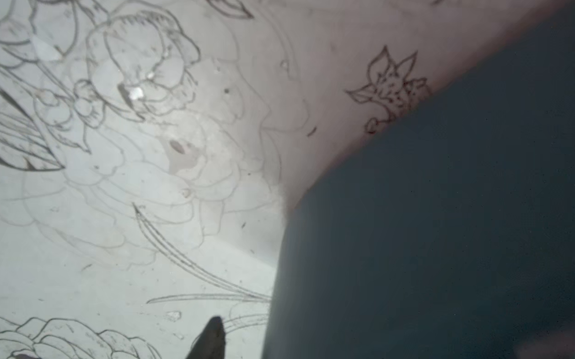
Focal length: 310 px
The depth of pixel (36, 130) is 3.6 in.
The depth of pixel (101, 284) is 5.0 in.
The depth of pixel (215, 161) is 3.7 in.
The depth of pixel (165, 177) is 3.9 in.
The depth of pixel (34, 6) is 2.9 in.
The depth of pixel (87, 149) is 3.7 in.
